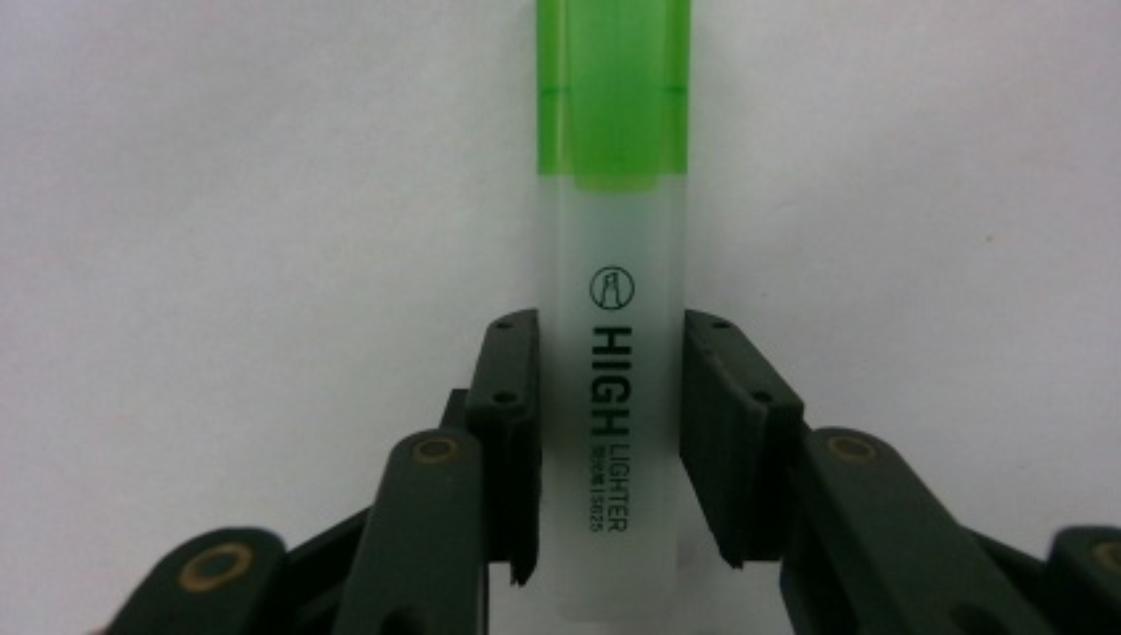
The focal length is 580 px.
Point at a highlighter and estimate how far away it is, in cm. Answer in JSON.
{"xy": [612, 43], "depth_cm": 7.8}
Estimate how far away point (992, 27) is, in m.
0.110
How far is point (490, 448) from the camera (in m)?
0.074
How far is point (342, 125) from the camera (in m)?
0.113
